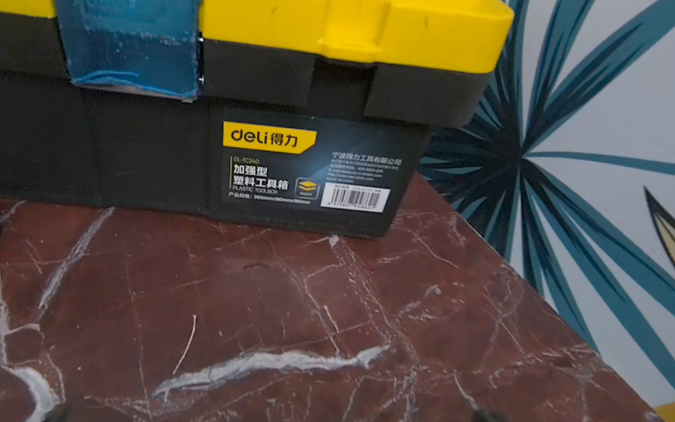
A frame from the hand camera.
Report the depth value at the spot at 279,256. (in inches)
Around 10.8 in.
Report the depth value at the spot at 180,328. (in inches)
Around 8.7 in.
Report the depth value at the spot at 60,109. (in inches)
Around 7.9 in.
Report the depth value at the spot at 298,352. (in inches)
Around 9.0 in.
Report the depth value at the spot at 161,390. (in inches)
Around 7.7 in.
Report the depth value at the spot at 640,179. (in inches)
Around 11.1 in.
